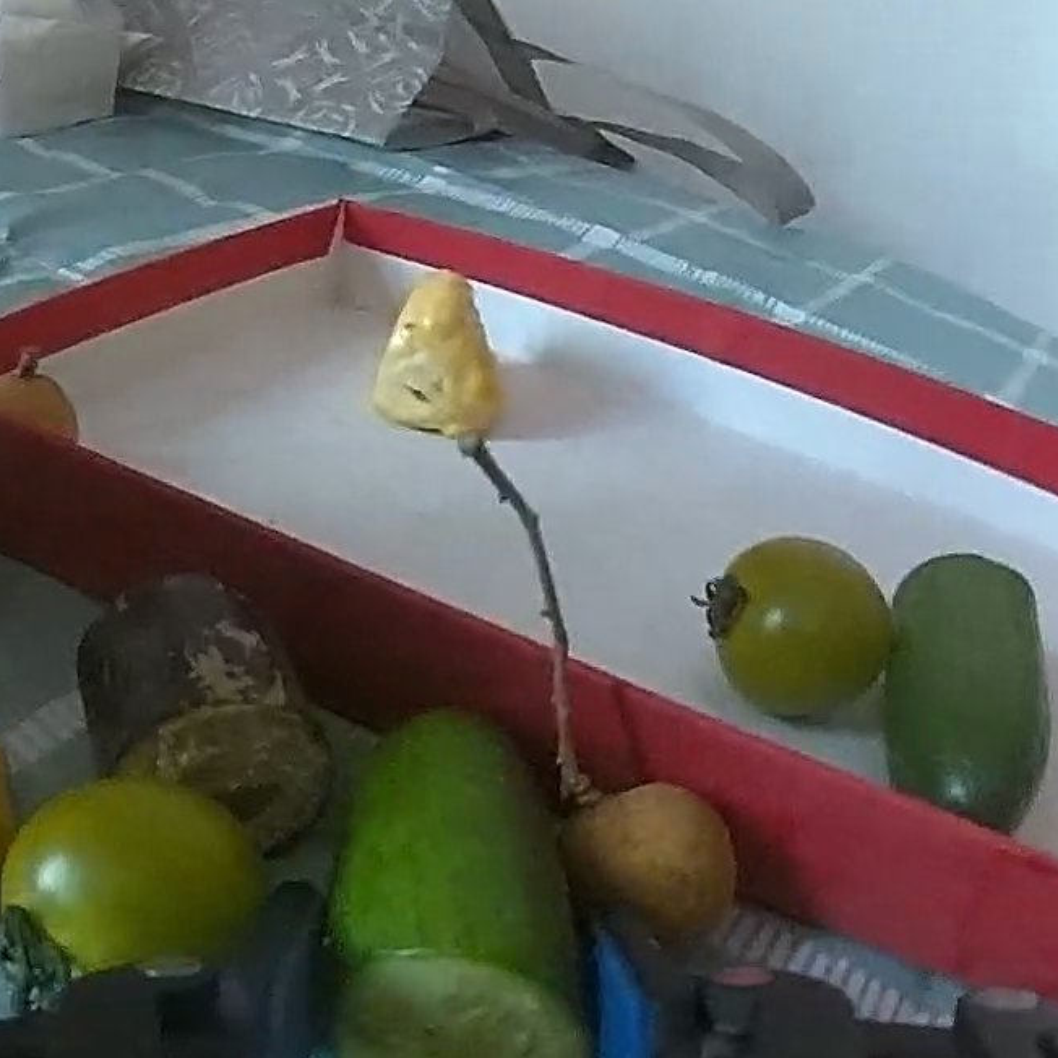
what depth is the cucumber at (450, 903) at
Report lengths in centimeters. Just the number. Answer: 12.6
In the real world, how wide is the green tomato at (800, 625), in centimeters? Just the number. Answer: 3.4
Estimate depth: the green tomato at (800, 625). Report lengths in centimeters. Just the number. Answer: 21.9
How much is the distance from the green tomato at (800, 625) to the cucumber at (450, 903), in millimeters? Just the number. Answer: 118
